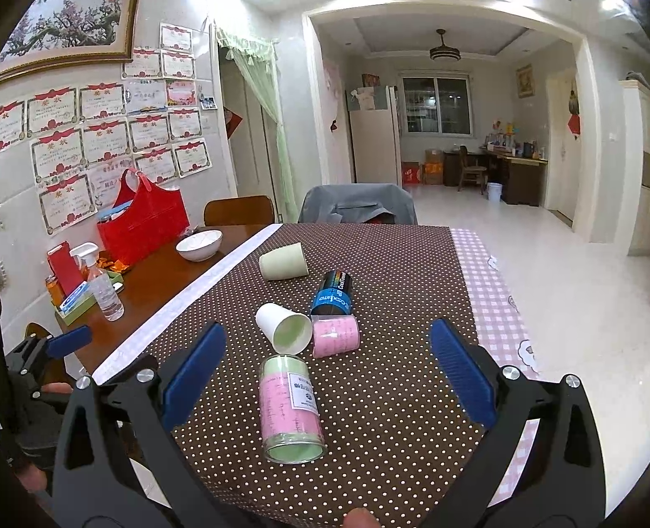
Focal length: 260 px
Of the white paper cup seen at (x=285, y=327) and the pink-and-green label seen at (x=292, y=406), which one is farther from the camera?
the white paper cup
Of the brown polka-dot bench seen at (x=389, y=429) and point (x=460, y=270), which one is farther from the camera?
point (x=460, y=270)
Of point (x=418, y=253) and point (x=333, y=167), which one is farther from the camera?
point (x=333, y=167)
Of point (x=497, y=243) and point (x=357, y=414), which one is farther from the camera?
point (x=497, y=243)
